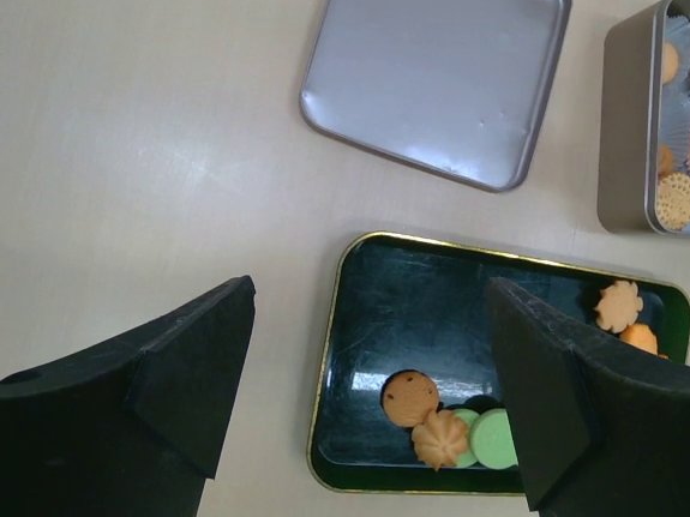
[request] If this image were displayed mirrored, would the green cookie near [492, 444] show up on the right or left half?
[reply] left
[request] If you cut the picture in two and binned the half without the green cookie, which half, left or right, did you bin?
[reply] left
